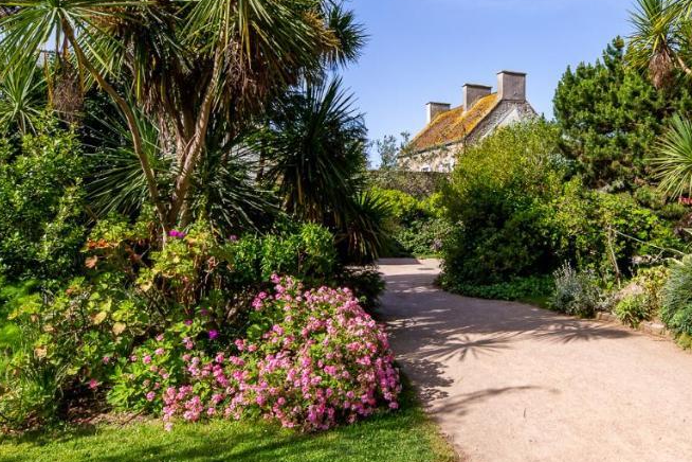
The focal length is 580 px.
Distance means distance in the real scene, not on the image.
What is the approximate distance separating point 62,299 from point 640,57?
840cm

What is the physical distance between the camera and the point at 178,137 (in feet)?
24.7

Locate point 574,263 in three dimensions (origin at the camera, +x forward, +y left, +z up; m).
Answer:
(11.62, -4.82, -0.67)

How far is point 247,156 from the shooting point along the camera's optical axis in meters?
8.43

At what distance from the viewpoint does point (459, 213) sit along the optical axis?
498 inches

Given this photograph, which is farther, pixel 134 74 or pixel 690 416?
pixel 134 74

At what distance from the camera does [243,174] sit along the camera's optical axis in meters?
7.86

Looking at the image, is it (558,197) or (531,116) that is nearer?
(558,197)

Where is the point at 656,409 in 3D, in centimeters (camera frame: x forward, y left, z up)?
(491, -278, -159)

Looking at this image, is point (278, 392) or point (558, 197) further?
point (558, 197)

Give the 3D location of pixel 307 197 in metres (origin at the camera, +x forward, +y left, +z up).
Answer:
(8.02, 0.46, 0.48)

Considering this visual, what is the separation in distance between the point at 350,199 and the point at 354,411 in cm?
378

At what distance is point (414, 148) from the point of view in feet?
89.9

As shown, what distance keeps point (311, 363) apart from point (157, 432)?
129 cm

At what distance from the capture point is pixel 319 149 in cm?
788

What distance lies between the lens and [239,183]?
7774 mm

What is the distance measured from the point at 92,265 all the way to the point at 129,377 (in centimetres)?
113

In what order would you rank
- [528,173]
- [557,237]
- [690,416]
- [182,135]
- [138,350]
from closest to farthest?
[690,416] < [138,350] < [182,135] < [557,237] < [528,173]

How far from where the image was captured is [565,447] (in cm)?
438

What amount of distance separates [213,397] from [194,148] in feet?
9.06

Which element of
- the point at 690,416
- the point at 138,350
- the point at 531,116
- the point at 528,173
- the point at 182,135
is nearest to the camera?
the point at 690,416

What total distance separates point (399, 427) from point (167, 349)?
2240mm

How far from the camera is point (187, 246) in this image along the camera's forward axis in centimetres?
614
